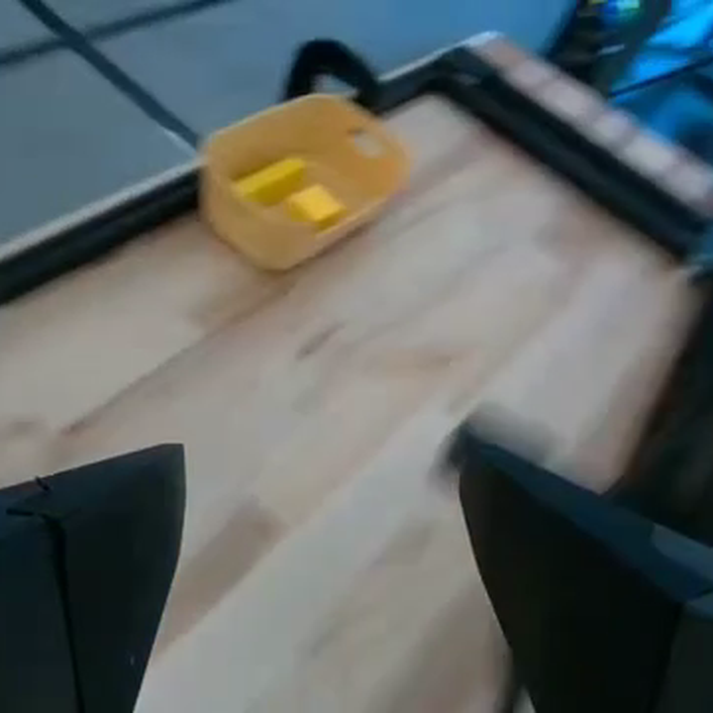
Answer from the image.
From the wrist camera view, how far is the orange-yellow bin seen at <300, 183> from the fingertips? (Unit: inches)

16.9

